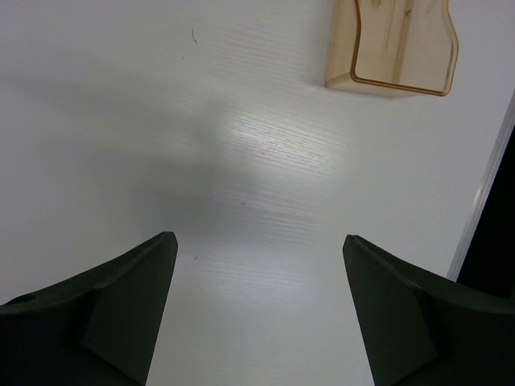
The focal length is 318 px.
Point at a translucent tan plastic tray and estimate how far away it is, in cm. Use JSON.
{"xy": [394, 48], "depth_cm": 28.1}
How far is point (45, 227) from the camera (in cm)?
26.6
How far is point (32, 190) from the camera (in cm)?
25.8
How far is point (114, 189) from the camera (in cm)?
26.8
